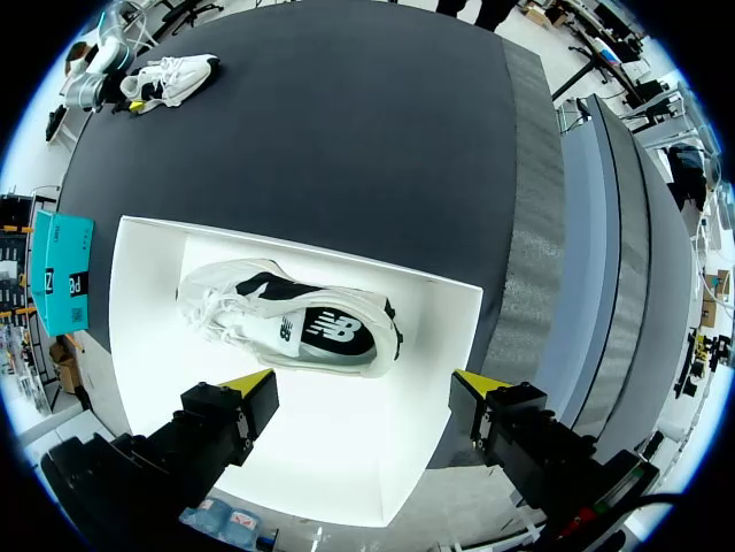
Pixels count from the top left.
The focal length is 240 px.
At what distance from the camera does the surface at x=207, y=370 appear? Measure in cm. 30.7 centimeters
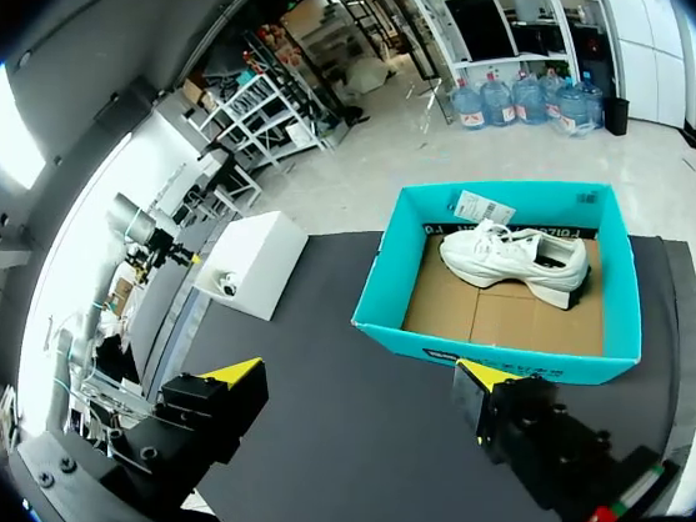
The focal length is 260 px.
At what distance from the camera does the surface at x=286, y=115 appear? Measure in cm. 323.0 centimeters
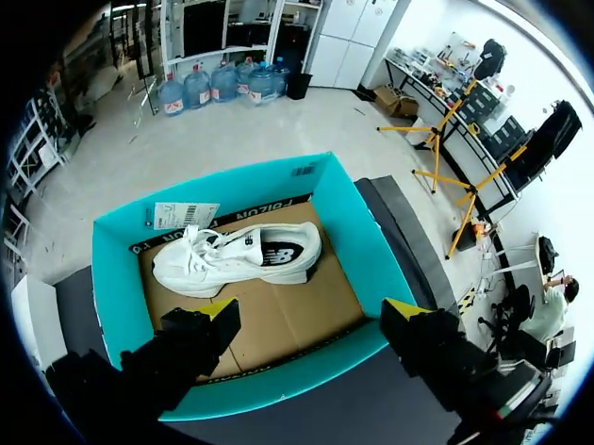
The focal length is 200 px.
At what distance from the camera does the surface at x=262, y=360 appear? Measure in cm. 27.7 centimeters
